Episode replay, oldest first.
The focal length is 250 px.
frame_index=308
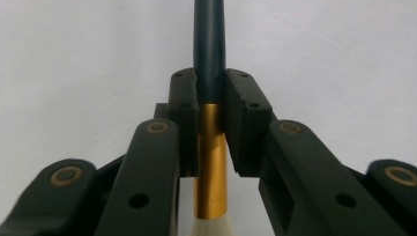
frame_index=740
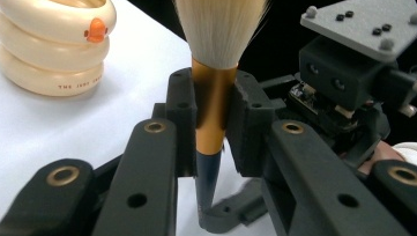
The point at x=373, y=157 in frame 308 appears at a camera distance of 17.1 centimeters.
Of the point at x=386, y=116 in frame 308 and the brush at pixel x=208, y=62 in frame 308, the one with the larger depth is the point at x=386, y=116 in frame 308.
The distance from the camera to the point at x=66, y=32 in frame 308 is 13.6 centimeters.
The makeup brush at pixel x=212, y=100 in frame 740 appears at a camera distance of 10.6 centimeters.
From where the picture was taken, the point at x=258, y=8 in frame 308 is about 15.4 centimeters away.
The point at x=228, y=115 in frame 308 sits 10.4 centimeters from the camera.
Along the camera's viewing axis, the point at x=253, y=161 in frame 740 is 9.3 centimeters out.
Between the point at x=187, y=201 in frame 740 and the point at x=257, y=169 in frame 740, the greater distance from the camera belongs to the point at x=187, y=201 in frame 740.
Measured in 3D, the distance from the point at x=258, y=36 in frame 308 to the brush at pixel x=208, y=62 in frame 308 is 6.4 centimeters.
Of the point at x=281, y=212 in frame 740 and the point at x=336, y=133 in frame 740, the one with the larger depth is the point at x=336, y=133 in frame 740.
